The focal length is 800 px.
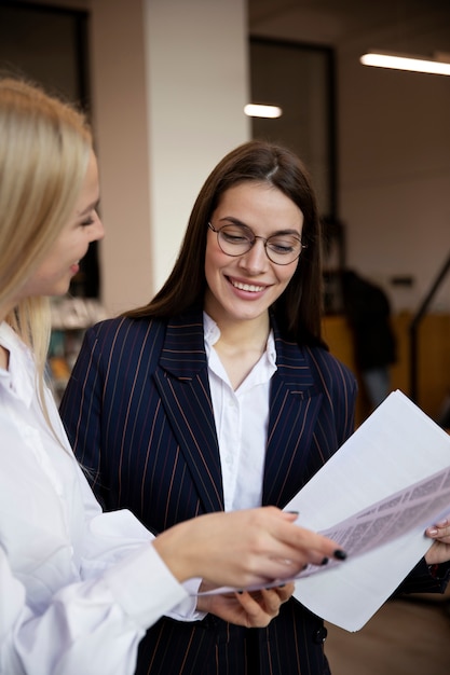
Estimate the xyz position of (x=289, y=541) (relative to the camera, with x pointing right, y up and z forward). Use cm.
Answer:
(7, -23, 89)

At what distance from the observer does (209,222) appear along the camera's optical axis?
159cm

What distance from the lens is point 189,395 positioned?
1.54 meters

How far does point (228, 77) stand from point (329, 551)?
4.52 metres

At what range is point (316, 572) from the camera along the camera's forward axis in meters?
0.93

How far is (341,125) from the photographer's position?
9.42 metres

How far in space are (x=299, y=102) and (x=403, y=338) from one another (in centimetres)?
297

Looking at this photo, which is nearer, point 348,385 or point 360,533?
point 360,533

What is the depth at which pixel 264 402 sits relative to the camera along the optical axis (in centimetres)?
159

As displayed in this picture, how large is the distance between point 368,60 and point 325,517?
185 inches

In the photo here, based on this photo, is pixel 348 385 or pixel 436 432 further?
pixel 348 385

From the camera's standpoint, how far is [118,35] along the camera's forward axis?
4.91 m

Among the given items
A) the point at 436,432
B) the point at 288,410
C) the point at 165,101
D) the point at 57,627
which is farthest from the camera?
the point at 165,101

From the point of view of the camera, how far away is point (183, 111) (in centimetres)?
485

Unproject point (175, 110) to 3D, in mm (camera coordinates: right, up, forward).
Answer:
(-301, 1376, 4832)

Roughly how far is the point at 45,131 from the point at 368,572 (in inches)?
35.9

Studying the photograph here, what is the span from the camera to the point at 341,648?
3449mm

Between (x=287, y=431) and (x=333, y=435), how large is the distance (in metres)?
0.13

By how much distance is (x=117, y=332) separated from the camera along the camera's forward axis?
158 cm

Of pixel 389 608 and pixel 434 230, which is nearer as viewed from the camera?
pixel 389 608

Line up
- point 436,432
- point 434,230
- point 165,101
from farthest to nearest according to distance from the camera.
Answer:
point 434,230
point 165,101
point 436,432

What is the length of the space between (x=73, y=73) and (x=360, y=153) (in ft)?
11.9

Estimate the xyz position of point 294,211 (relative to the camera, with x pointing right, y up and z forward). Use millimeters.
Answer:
(135, 245, 1557)
